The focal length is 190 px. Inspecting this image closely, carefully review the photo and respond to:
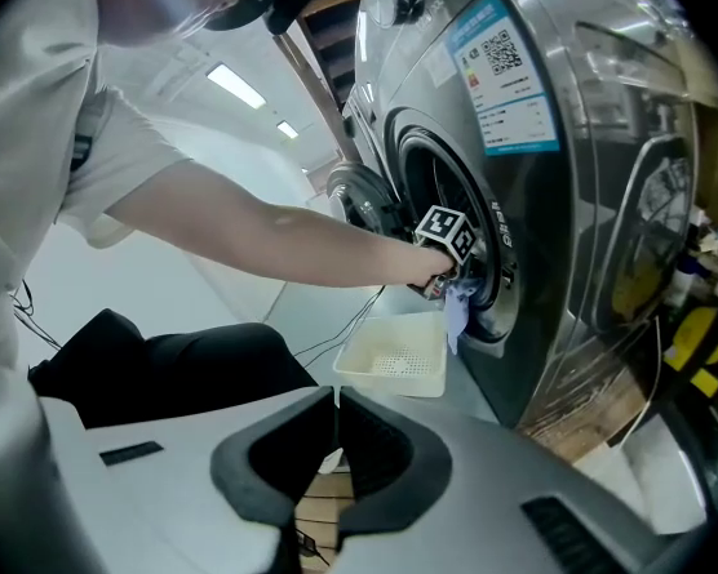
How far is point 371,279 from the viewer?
11.76 inches

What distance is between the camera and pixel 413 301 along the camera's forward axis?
1.014 m

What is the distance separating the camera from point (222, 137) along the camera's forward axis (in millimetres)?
1843

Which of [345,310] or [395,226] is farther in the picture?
[345,310]

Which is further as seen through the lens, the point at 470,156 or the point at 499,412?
the point at 499,412

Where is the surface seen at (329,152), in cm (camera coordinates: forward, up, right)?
(433.9, 338.5, -67.1)

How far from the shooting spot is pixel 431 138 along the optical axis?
0.229 meters

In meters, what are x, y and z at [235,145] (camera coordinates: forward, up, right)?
(2.097, 2.040, -1.688)

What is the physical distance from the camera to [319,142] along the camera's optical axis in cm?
418.2

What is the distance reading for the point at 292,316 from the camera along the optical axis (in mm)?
1423

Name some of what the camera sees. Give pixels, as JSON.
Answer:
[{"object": "washing machine", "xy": [548, 225]}]

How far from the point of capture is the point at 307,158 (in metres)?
4.444

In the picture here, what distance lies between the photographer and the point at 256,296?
5.082 ft

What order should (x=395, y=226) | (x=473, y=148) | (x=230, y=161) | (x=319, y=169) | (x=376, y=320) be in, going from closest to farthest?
1. (x=473, y=148)
2. (x=395, y=226)
3. (x=376, y=320)
4. (x=230, y=161)
5. (x=319, y=169)

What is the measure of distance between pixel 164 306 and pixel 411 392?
1241mm

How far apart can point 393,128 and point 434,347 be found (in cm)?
67.3

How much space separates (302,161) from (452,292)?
5522 millimetres

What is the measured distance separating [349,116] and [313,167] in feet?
14.665
